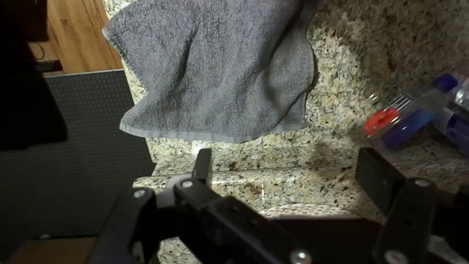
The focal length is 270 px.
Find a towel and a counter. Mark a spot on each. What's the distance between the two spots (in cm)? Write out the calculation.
Towel: at (220, 81), depth ≈ 52.4 cm
Counter: at (336, 84), depth ≈ 53.1 cm
Offset across the image ≈ 23.0 cm
Depth offset = 53.1 - 52.4 = 0.7 cm
Total distance = sqrt(offset across the image^2 + depth offset^2) = sqrt(23.0^2 + 0.7^2) = 23.0 cm
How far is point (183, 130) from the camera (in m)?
0.594
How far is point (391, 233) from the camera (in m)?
0.077
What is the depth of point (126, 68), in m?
0.533
